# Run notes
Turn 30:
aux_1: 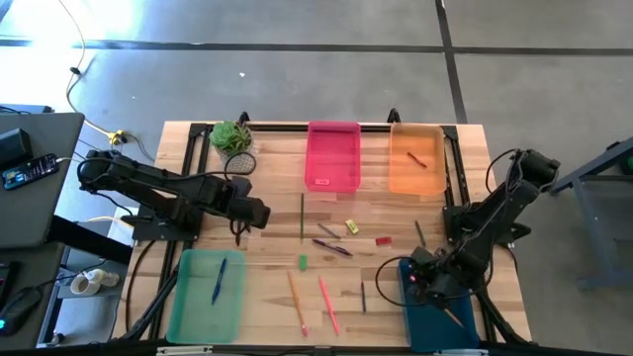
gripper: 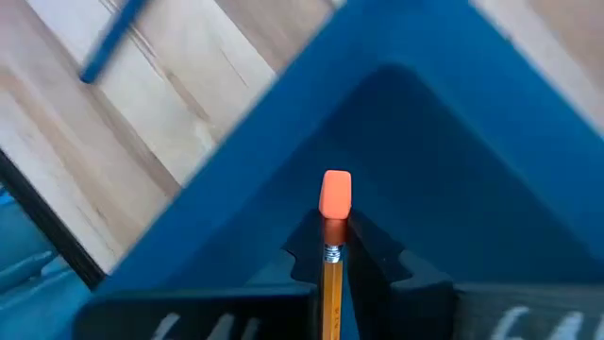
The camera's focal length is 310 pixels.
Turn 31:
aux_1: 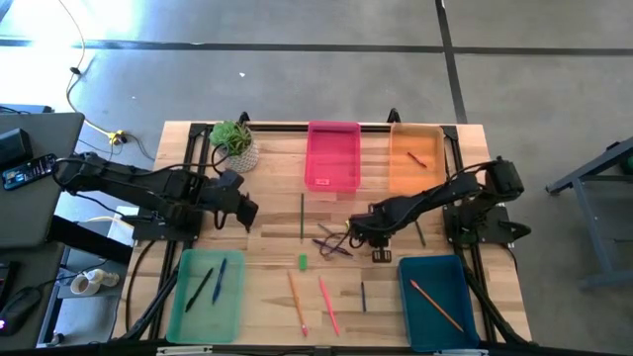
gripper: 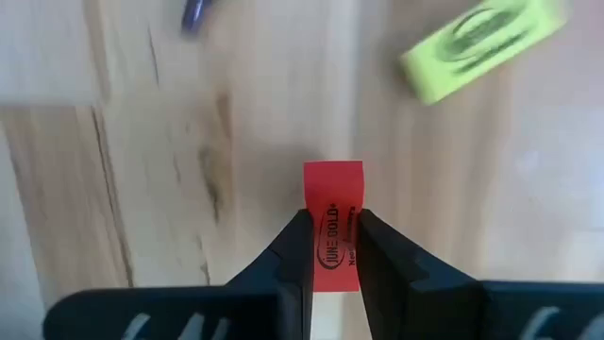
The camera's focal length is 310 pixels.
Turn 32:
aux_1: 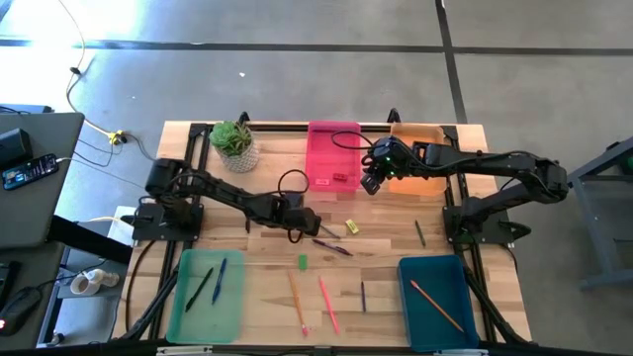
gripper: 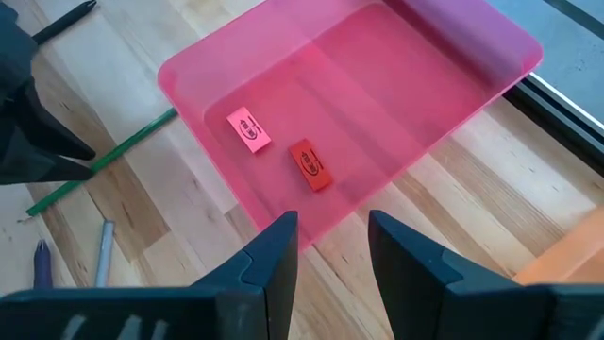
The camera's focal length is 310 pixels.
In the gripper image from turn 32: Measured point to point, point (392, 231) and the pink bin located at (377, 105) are 23.3 centimetres apart.
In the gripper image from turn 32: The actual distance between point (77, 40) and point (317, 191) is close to 33.4 centimetres.
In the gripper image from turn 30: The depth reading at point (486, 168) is 13.8 centimetres.
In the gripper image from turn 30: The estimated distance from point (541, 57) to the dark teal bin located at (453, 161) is 5.4 centimetres.
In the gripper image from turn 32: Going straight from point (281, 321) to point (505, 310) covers 4.8 centimetres.
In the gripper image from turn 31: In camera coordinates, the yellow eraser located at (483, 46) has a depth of 9.9 centimetres.
